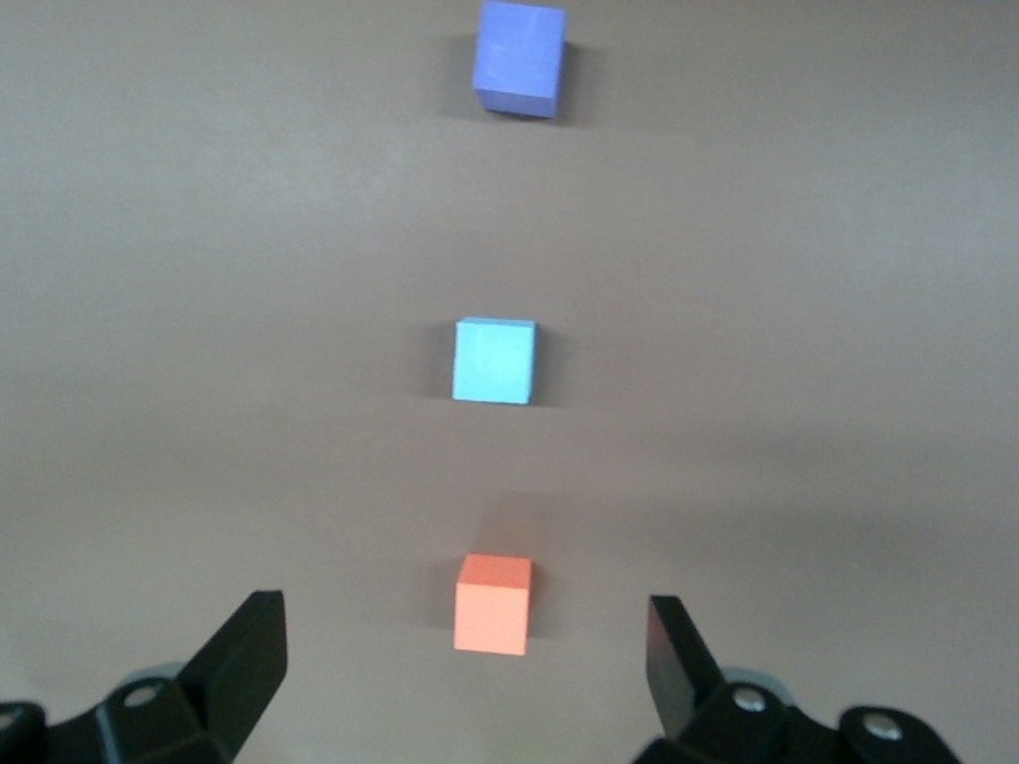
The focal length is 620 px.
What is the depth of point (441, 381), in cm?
54.5
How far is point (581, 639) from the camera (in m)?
0.58
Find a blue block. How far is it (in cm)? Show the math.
Location: (518, 62)
Opposite edges: (477, 54), (560, 64)
Size in the image = √((560 − 477)² + (64 − 54)²) = 84 px
Actual size ≈ 6.0 cm
Distance = focal length × actual size / size in the image = 620 × 6.0 / 84 = 44.3 cm
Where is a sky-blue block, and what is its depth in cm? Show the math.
Location: (494, 362)
Opposite edges: (491, 402), (496, 318)
Size in the image = √((496 − 491)² + (402 − 318)²) = 84 px
Actual size ≈ 6.5 cm
Distance = focal length × actual size / size in the image = 620 × 6.5 / 84 = 48.0 cm
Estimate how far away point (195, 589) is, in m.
0.60
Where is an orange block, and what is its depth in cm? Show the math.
Location: (494, 584)
Opposite edges: (488, 651), (496, 556)
Size in the image = √((496 − 488)² + (651 − 556)²) = 95 px
Actual size ≈ 8.1 cm
Distance = focal length × actual size / size in the image = 620 × 8.1 / 95 = 52.9 cm
